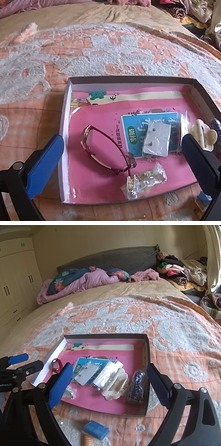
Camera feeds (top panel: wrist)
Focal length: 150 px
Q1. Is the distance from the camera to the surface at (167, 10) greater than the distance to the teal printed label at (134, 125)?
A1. Yes.

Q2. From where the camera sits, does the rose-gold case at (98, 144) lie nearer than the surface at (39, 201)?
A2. No.

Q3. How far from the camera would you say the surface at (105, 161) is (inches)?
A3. About 8.3 in.

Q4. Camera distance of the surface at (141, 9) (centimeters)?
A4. About 96.8 cm.

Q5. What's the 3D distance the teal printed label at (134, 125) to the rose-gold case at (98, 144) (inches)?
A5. About 2.8 in.

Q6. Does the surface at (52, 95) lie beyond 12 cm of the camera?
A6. Yes.

